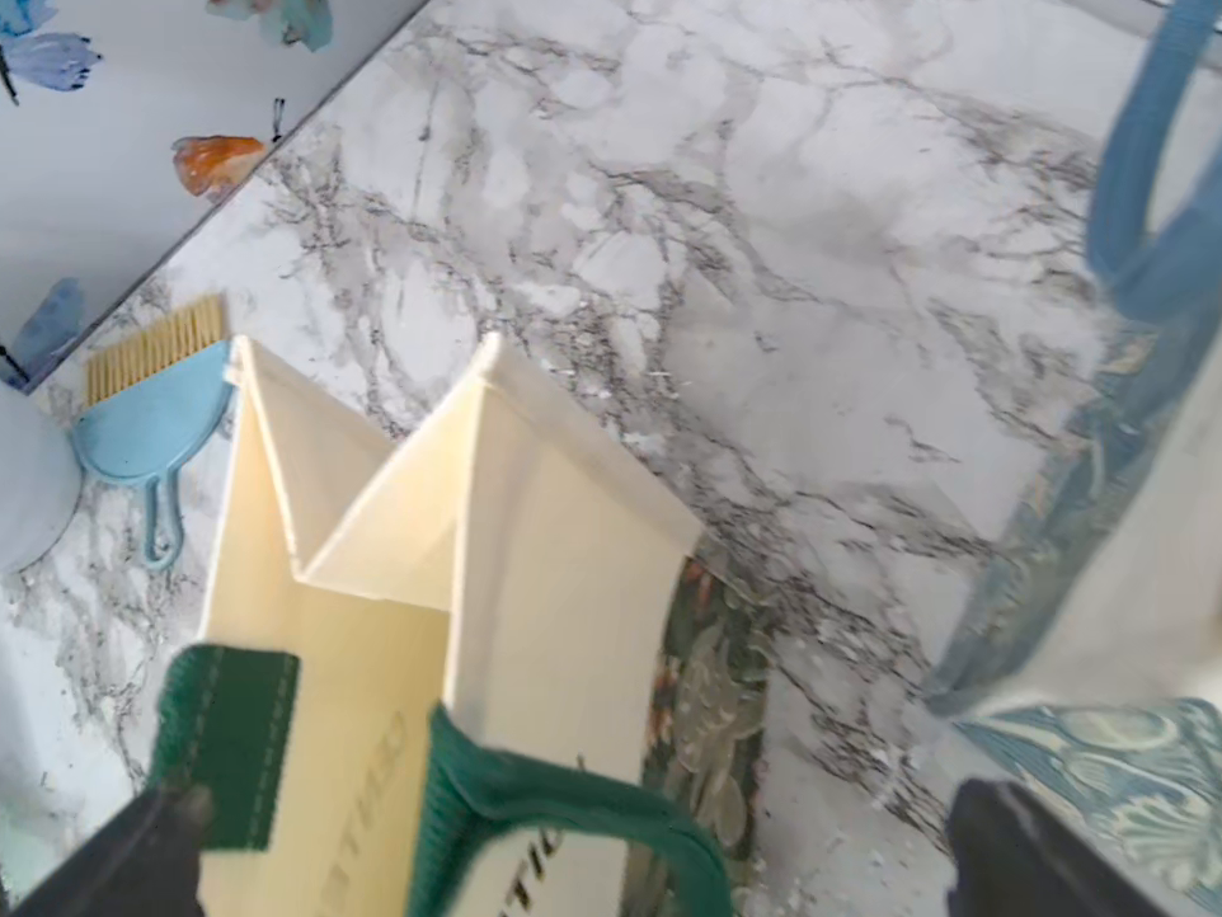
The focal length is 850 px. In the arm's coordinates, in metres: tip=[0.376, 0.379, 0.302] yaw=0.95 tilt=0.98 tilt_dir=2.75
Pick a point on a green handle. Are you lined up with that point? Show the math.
Green handle: at (555, 813)
Going straight down, the gripper lands at: (785, 840)
Error right in the image ≈ -0.027 m
Error up in the image ≈ 0.004 m
Image right, in the arm's axes = (cos(yaw), sin(yaw)) = (cos(0.95), sin(0.95)) = (0.582, 0.813)
Image up, in the arm's axes = (-sin(yaw), cos(yaw)) = (-0.813, 0.582)
Move = error right × image right + error up × image up = -0.027 × (0.582, 0.813) + 0.004 × (-0.813, 0.582) = (-0.019, -0.020) m
New position = tip + move = (0.376, 0.379) + (-0.019, -0.020) = (0.357, 0.359) m
Length of the move = √((-0.019)² + (-0.020)²) = 0.028 m
Lined up (within 0.02 m)? 0.028 ≥ 0.02, so no
